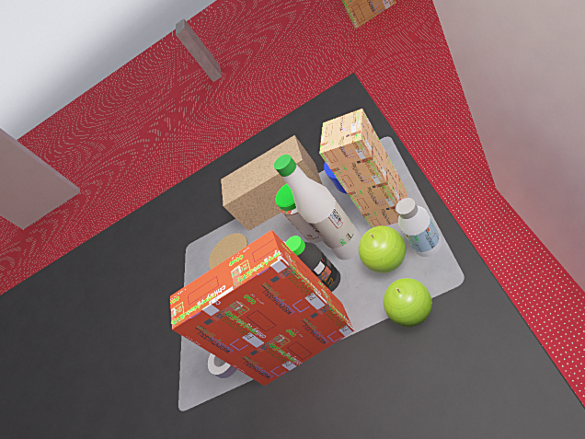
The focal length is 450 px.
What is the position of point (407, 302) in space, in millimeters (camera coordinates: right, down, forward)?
(160, 115, 621)

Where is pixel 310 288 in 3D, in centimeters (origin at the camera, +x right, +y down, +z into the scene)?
(2.5, 9.4, 61.9)

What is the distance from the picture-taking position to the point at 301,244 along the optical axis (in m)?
0.714

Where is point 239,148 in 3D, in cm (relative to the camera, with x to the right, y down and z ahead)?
(-14.1, -19.1, 123.0)

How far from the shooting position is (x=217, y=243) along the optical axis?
1.023 meters

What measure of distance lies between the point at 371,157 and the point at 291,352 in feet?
1.050

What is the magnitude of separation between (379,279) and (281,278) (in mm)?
220

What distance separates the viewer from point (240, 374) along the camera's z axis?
0.779 meters

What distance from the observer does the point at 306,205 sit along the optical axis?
708 millimetres

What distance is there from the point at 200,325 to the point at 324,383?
0.214 meters

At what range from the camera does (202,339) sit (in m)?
0.627

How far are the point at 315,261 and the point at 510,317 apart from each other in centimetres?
29.5

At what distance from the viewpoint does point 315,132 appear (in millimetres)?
1088

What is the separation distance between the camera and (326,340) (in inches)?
27.81

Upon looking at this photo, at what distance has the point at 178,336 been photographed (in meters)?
0.915

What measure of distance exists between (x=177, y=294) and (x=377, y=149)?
37.2cm

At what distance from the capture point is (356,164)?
69.3cm
